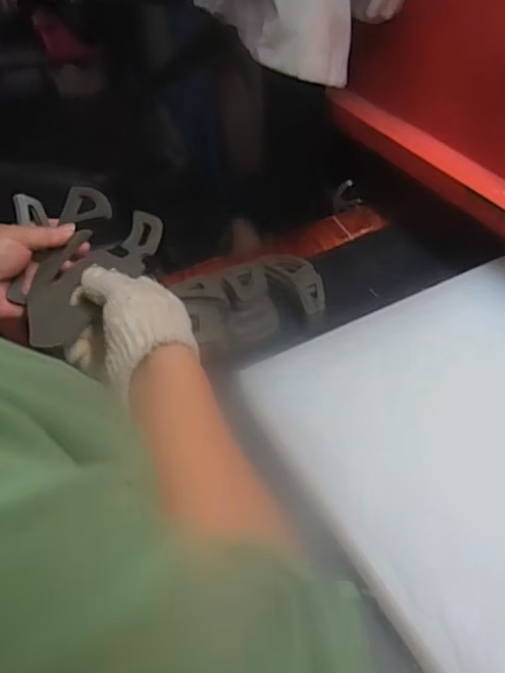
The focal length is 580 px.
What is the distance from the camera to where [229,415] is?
1.821 ft

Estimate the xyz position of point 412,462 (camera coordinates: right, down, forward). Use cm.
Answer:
(15.9, 12.4, 56.1)

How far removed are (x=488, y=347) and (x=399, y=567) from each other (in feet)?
0.74

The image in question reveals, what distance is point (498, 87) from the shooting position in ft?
1.83

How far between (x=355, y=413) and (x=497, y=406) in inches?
5.31

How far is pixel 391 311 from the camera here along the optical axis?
0.57m

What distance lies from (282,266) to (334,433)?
189 mm

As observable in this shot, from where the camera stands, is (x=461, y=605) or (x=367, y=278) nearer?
(x=461, y=605)

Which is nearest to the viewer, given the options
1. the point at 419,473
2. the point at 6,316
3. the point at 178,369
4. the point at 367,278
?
the point at 178,369

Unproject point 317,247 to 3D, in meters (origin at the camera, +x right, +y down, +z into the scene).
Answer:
(0.084, -0.113, 0.721)

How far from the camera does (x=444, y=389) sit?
55.7 cm

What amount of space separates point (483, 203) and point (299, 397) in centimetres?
27.4

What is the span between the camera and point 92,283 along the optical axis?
452 mm

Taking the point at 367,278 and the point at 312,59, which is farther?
the point at 367,278

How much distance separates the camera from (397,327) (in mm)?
570

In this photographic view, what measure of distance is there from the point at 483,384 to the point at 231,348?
24.7 cm

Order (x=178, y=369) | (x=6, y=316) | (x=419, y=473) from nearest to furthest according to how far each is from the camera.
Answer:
(x=178, y=369) < (x=6, y=316) < (x=419, y=473)

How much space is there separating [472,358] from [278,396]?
193 mm

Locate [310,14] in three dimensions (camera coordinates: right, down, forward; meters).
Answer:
(0.052, -0.282, 0.496)

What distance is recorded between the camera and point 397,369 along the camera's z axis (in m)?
0.57

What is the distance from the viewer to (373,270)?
2.240 feet

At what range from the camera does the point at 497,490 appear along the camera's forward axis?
1.722 feet

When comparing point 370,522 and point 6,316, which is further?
point 370,522
